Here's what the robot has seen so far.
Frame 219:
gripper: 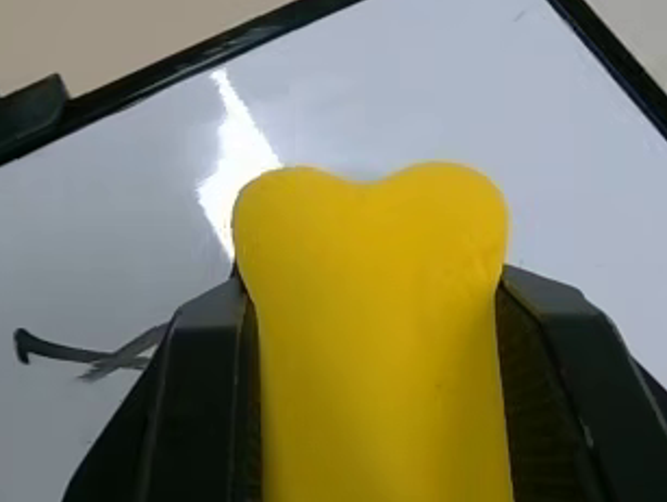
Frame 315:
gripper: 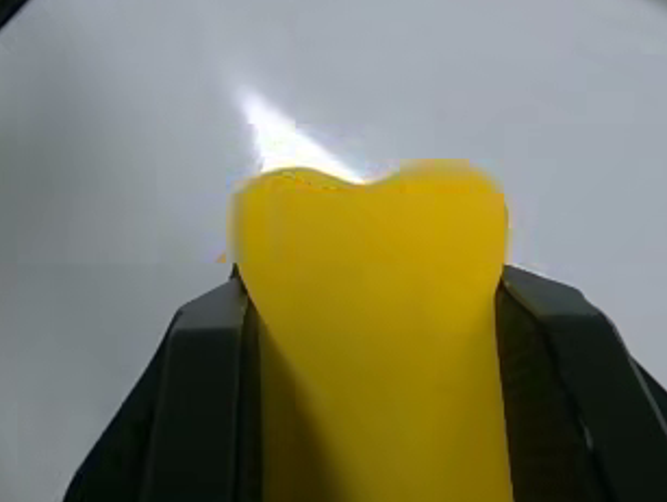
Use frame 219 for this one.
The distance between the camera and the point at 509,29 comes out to 12.6 centimeters.
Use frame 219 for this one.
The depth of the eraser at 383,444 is 8.7 centimeters.
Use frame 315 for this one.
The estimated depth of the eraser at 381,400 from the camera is 9.1 centimeters.
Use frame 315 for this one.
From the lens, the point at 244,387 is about 7.9 centimeters away.
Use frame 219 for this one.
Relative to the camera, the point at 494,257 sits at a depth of 9.8 centimeters.
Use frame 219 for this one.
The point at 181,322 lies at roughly 8.5 centimeters from the camera.
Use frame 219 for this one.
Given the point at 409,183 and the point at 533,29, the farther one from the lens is the point at 533,29.
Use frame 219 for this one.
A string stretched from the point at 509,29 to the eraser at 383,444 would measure 6.8 centimeters.
